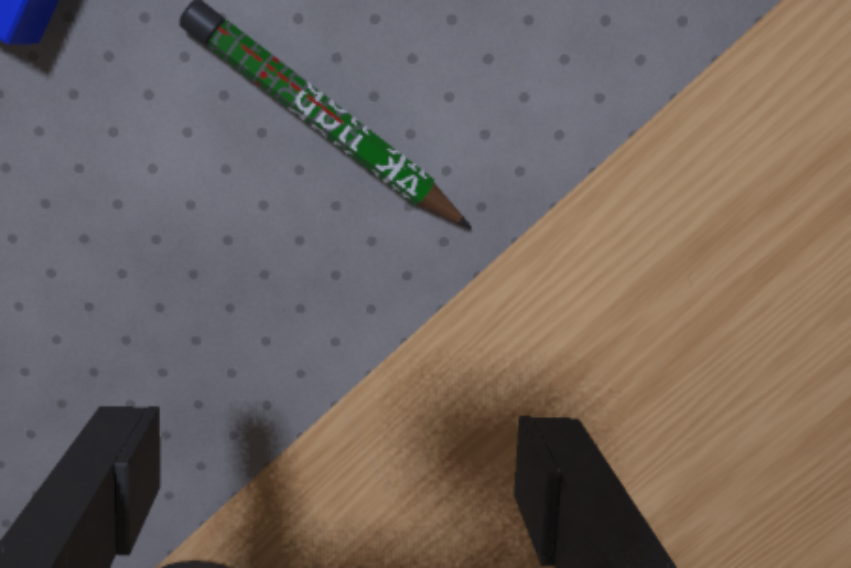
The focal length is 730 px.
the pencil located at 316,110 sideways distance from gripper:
left 0.7 cm
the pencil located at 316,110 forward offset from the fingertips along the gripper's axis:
7.2 cm
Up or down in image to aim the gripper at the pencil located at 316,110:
up
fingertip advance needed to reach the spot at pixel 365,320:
8.4 cm
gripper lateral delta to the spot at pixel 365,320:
right 0.7 cm
